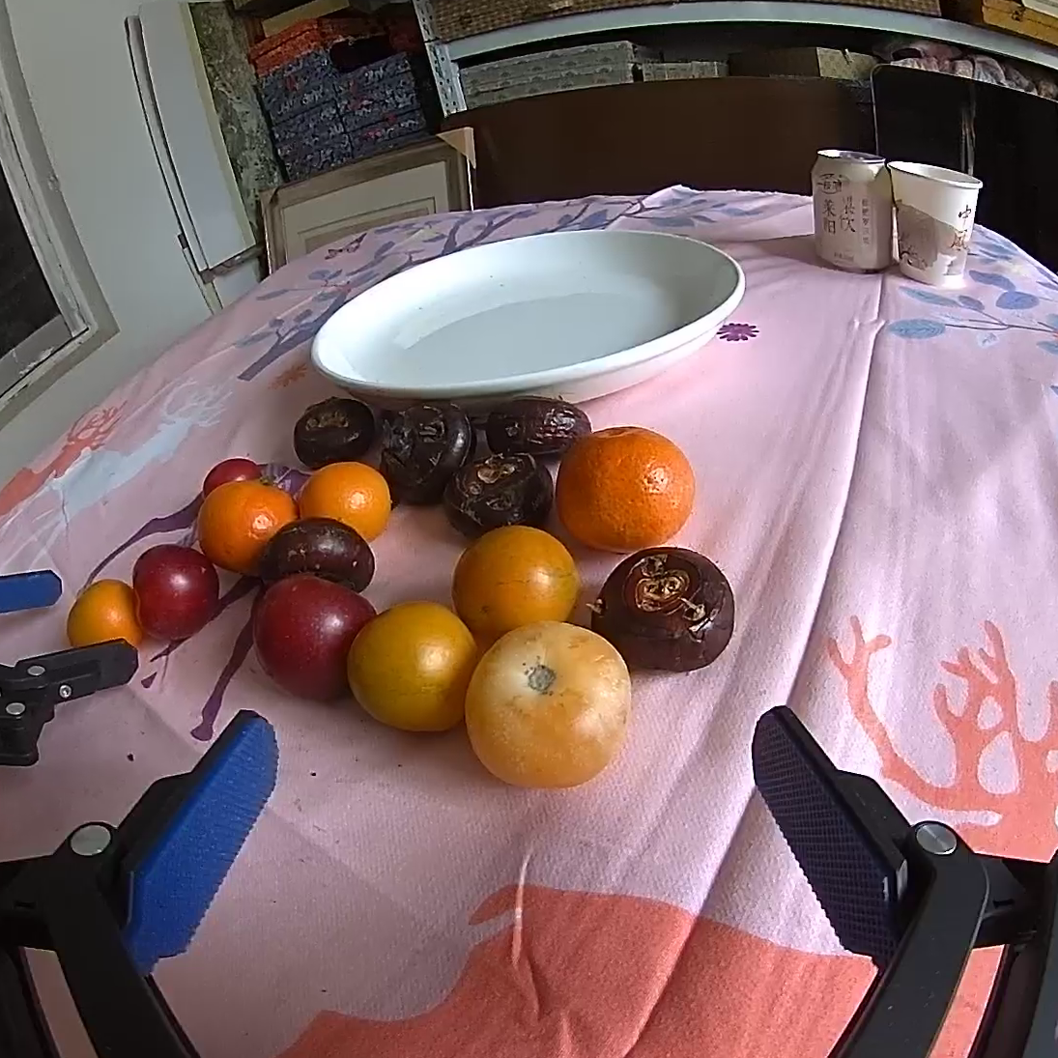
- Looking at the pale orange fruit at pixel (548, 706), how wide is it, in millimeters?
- 40 mm
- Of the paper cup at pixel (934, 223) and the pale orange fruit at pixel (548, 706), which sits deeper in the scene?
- the paper cup
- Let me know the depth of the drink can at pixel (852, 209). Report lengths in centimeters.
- 33 cm
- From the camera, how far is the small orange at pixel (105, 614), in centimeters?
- 20 cm
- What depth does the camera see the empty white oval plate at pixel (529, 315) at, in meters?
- 0.37 m
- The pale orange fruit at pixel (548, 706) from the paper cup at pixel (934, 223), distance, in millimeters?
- 414 mm
